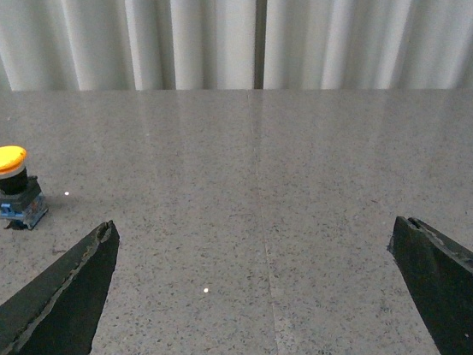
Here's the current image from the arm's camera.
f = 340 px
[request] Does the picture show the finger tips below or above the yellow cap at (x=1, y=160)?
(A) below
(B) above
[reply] A
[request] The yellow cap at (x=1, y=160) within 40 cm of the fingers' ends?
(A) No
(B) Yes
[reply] B
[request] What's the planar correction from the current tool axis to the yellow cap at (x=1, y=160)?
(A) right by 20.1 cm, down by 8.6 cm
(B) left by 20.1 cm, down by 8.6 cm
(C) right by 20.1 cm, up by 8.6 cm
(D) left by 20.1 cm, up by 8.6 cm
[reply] B
